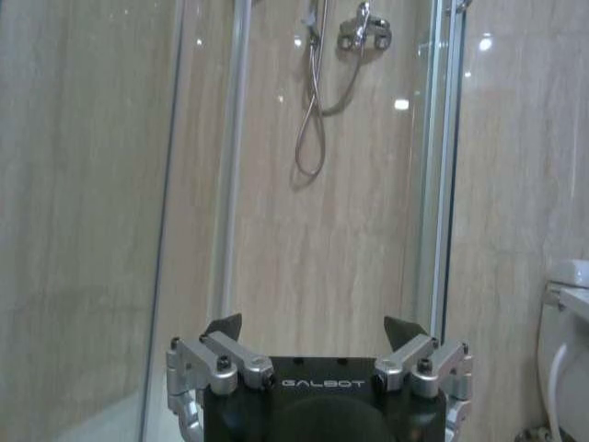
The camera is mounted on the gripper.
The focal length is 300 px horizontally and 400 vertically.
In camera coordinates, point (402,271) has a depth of 107.6 centimetres.
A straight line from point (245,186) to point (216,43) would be 40.8 centimetres long.
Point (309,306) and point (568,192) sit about 91.2 centimetres from each other.
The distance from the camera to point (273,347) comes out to 114.1 centimetres.
